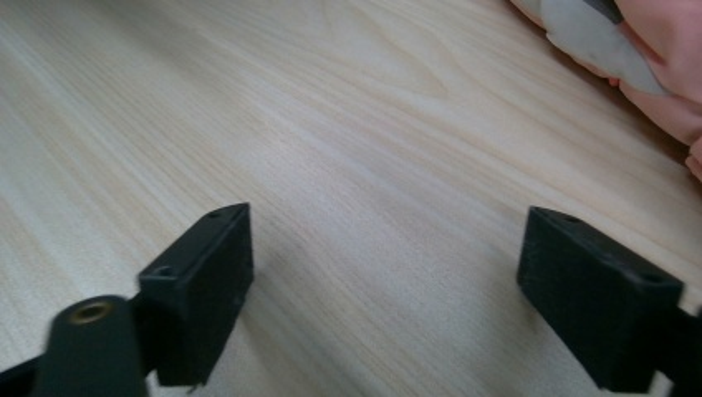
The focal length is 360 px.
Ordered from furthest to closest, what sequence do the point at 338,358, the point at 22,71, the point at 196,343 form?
the point at 22,71 → the point at 338,358 → the point at 196,343

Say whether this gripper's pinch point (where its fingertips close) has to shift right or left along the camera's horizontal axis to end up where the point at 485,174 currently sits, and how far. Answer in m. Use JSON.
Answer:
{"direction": "right", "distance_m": 0.037}

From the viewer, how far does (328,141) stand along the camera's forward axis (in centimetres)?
12.8

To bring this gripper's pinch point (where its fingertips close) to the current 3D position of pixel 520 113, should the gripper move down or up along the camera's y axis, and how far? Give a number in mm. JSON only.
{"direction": "up", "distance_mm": 39}

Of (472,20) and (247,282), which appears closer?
(247,282)

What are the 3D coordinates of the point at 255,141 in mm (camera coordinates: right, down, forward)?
(-34, -20, 129)

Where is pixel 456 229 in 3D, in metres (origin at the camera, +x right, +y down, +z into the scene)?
(0.033, 0.010, 0.112)

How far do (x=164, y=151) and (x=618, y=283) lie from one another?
5.22 inches

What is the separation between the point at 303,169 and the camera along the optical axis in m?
0.123

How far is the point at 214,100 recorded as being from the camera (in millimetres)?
138

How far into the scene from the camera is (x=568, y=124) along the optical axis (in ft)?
0.436

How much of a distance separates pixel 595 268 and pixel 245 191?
9.7 cm

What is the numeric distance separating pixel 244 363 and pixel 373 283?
40 mm

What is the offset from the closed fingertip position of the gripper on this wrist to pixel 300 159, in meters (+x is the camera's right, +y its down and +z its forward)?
(-0.026, -0.020, 0.012)

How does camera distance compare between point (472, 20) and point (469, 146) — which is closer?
point (469, 146)

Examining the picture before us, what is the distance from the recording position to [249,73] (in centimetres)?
14.5

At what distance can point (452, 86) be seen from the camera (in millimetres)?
142

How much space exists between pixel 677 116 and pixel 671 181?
0.023m

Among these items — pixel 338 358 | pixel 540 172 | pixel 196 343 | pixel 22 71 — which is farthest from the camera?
pixel 22 71

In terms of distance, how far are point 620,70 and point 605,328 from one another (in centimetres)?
10.2

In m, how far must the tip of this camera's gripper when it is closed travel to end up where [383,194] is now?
0.010

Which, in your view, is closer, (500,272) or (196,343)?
(196,343)

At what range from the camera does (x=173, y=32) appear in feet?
0.518

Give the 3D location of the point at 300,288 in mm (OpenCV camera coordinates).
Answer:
(-14, 26, 103)

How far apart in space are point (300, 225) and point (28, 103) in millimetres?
120

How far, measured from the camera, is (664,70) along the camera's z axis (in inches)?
4.27

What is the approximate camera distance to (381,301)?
10.1 cm
